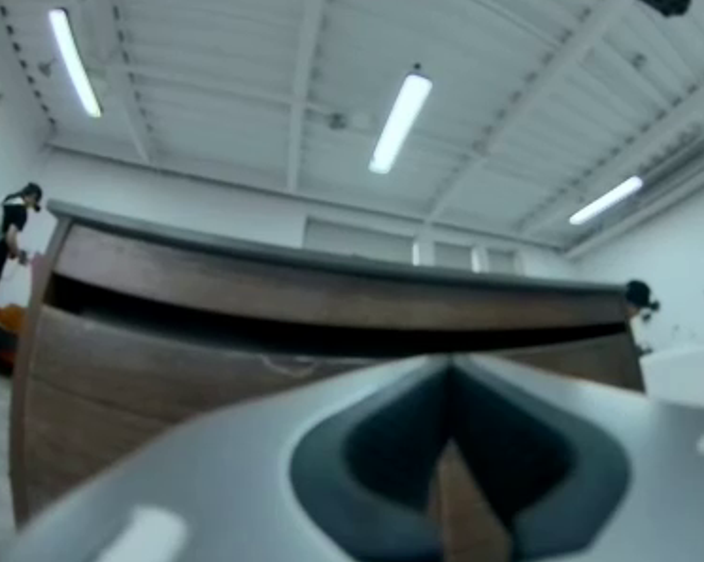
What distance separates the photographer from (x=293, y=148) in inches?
107.57

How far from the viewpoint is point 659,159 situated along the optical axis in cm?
197.3

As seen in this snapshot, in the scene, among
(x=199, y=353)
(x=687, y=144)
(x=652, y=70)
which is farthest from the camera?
(x=687, y=144)

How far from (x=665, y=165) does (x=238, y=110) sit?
16.173 ft

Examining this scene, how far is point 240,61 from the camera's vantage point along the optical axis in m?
2.023

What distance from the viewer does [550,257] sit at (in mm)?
4190

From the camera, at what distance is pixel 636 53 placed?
40.85 inches

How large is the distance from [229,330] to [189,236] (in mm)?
95

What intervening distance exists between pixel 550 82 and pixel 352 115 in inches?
66.08

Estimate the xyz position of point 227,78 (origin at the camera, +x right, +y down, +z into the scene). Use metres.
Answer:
(-1.255, -1.725, 2.209)

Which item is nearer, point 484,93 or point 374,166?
point 484,93

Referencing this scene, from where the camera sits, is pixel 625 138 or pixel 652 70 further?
pixel 625 138

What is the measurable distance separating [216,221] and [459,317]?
360.8cm

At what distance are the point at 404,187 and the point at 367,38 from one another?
1.995 meters

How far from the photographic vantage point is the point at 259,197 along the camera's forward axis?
3588mm

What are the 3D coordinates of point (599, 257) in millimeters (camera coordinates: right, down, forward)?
(4219, -219, 3695)

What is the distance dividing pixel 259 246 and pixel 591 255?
220.47 inches

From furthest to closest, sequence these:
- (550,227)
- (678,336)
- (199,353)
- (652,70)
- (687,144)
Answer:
(550,227)
(678,336)
(687,144)
(652,70)
(199,353)

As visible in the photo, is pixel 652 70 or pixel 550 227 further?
pixel 550 227

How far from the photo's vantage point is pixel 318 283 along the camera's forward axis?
0.871 ft

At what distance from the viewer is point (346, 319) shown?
26.4 cm

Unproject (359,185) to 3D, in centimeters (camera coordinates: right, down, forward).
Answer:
(6.0, -120.9, 354.6)

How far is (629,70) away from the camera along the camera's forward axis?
3.944ft
